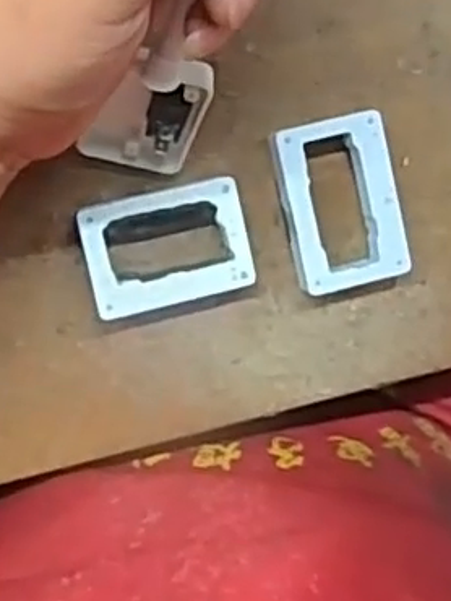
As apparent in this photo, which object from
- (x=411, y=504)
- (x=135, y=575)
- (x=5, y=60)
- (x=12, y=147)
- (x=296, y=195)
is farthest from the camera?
(x=411, y=504)

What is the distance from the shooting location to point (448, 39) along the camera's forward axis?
1.148 feet

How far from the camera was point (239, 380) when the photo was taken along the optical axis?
14.07 inches

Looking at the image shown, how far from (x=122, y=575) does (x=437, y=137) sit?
19.1 cm

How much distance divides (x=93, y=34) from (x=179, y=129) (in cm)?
9.0

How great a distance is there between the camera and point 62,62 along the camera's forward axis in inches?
8.95

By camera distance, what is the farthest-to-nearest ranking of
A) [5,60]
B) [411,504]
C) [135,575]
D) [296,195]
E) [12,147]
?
1. [411,504]
2. [296,195]
3. [135,575]
4. [12,147]
5. [5,60]

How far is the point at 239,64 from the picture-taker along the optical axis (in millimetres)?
337

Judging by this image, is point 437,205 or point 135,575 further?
point 437,205

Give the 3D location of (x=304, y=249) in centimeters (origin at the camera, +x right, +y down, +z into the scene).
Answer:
(2.8, -1.9, 34.0)

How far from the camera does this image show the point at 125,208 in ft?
1.067

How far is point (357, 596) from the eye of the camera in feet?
1.002

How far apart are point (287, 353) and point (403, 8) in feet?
0.447

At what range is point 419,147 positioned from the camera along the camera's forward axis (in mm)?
355

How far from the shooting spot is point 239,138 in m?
0.343

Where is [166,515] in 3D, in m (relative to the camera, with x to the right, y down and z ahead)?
(-0.020, 0.073, 0.336)

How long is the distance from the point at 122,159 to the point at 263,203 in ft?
0.182

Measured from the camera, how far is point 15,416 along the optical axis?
34.5 centimetres

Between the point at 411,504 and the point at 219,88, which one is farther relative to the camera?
the point at 411,504

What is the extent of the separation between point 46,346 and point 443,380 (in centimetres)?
19.9

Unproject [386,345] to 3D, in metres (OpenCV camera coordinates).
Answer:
(0.061, 0.017, 0.363)

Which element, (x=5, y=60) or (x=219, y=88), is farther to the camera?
(x=219, y=88)

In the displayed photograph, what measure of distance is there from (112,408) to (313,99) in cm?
13.4
